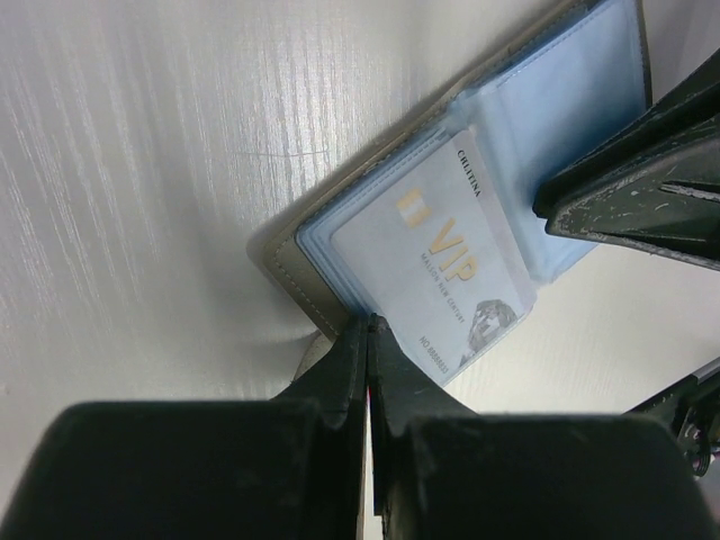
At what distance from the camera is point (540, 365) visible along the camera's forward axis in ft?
0.76

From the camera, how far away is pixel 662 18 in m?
0.17

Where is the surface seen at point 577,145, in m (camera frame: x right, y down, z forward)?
(0.078, -0.046, 0.161)

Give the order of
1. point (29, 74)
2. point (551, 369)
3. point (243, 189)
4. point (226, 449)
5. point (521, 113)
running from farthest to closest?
point (551, 369) → point (521, 113) → point (243, 189) → point (29, 74) → point (226, 449)

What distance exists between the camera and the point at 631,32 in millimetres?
152

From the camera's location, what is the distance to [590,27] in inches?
5.66

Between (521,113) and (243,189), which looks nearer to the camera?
(243,189)

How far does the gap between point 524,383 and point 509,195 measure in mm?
118

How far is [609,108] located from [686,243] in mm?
56

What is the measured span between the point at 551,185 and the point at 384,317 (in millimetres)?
78

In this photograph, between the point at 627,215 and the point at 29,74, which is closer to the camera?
the point at 29,74

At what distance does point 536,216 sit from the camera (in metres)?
0.17

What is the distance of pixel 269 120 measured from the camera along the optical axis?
114 mm

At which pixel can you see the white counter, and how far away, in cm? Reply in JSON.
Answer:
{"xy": [134, 170], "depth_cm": 10.3}

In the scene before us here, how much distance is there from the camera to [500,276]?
0.17 meters

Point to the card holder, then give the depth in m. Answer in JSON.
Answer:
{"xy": [282, 257], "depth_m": 0.131}

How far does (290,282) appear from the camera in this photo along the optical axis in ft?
0.44

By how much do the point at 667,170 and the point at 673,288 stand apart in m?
0.18

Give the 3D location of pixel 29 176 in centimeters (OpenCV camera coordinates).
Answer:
(-7.3, -2.0, 9.4)
